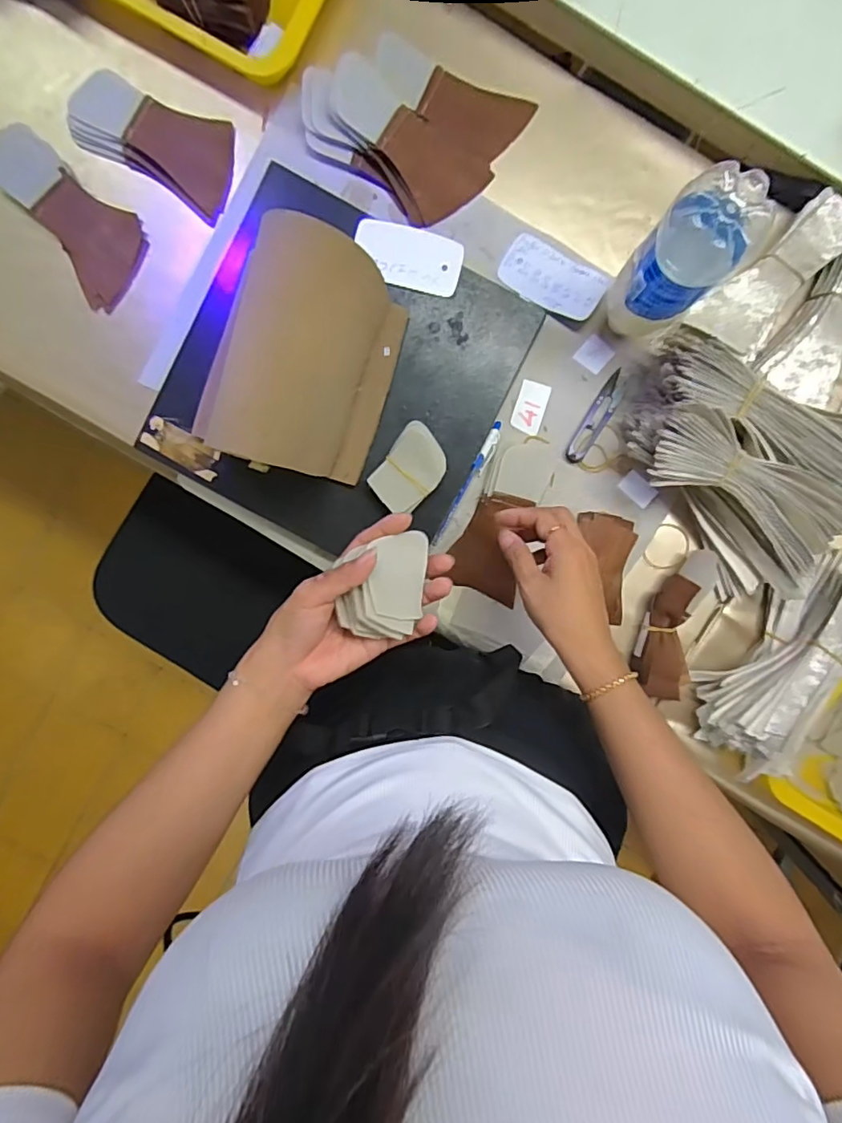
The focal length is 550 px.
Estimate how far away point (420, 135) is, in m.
0.51
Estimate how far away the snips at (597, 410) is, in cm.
55.5
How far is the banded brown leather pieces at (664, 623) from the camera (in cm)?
55.4
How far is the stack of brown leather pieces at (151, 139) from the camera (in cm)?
53.6
